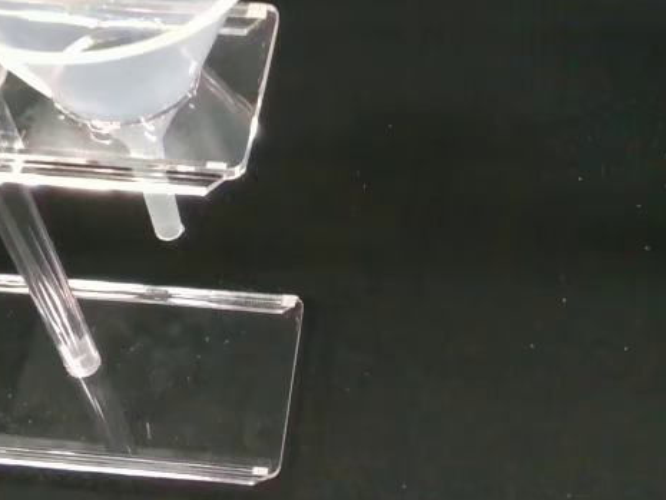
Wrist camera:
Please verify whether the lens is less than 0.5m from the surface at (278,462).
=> yep
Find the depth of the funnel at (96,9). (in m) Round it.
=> 0.27
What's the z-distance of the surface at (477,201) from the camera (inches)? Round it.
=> 18
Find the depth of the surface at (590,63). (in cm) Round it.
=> 54
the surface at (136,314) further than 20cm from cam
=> yep
